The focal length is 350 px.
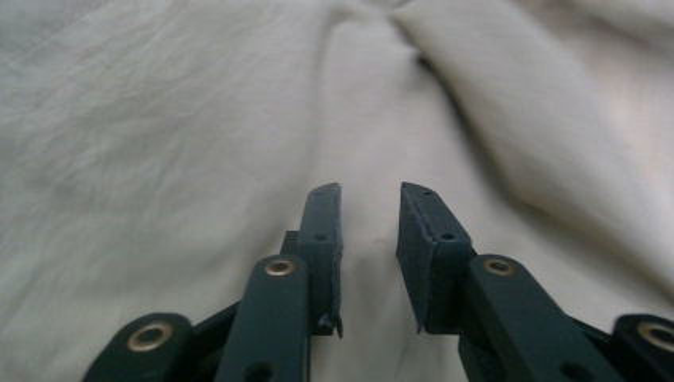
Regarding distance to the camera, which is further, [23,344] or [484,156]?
[484,156]

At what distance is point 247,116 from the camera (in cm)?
16.1

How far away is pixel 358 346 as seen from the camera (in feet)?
0.330

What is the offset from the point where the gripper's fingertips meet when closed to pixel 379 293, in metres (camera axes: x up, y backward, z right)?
(-0.027, -0.001, 0.004)

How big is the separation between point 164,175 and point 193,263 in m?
0.039

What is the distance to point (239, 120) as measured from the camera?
0.158m

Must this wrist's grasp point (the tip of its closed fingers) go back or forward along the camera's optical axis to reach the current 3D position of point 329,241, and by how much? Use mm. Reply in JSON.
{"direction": "back", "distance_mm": 37}

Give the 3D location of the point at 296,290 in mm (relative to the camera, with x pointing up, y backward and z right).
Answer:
(-18, -64, -8)

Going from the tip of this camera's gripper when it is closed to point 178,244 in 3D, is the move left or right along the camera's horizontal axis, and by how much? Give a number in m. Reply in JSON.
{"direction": "left", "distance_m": 0.059}

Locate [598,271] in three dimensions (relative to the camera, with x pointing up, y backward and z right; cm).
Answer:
(-3.5, -14.9, 11.3)

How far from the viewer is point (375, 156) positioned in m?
0.165

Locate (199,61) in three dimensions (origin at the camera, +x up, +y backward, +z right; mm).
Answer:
(64, -170, -68)

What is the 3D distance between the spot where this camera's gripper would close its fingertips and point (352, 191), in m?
0.036

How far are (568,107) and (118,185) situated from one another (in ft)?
0.639

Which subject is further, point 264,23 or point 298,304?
point 264,23

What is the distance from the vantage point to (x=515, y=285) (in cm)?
6.5

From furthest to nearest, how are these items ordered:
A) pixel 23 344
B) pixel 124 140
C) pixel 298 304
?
1. pixel 124 140
2. pixel 23 344
3. pixel 298 304

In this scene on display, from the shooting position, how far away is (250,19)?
0.188 meters

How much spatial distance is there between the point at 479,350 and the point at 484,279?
0.015m

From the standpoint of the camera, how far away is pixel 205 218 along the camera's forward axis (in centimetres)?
11.8

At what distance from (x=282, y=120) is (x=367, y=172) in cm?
4.7

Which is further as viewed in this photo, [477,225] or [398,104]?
[398,104]

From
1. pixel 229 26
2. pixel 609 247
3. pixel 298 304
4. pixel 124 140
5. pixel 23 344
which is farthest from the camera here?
pixel 229 26

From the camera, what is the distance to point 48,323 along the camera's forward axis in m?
0.087

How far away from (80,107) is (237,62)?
71 millimetres

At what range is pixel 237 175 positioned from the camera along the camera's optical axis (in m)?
0.136

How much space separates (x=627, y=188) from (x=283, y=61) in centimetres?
17.1
